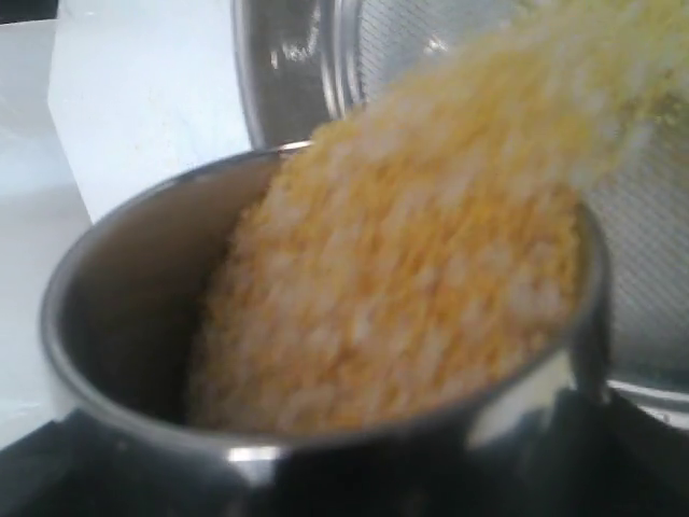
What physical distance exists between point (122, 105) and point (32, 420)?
0.297 metres

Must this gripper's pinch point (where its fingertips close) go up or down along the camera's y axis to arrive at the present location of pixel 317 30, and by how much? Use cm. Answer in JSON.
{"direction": "up", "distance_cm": 10.3}

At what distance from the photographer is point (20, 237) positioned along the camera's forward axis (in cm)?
53.3

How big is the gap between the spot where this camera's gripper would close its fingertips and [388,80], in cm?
10.8

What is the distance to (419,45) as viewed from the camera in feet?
0.579

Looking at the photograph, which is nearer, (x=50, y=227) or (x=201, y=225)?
(x=201, y=225)

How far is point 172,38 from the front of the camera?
0.326 meters

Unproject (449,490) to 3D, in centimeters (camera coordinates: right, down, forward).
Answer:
(1.2, 2.8, 5.9)

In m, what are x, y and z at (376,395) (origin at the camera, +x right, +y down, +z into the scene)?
(0.005, 0.025, 0.082)

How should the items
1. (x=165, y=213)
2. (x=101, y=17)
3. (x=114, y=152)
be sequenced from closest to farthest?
(x=165, y=213) < (x=101, y=17) < (x=114, y=152)

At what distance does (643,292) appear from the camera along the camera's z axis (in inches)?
5.57

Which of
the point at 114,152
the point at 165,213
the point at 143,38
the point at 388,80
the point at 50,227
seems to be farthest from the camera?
the point at 50,227

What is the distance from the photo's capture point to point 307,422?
0.261 feet

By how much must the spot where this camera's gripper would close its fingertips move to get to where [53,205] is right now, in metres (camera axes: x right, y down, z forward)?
(-0.305, -0.063, 0.440)

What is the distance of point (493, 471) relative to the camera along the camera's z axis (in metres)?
0.062

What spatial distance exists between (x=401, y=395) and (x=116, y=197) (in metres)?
0.441

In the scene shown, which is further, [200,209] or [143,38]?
[143,38]

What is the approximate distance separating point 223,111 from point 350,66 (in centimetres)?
13.1

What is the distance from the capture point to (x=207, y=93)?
0.309 m

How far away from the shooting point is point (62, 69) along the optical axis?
50.7 cm

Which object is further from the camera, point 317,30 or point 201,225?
point 317,30

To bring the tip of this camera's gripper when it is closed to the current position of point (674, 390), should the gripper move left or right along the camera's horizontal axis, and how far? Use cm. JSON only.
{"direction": "right", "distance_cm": 8.5}

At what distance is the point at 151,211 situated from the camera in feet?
0.352

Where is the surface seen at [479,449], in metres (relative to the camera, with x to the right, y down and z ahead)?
(0.015, 0.024, 0.060)

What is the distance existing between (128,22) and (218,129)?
0.128 metres
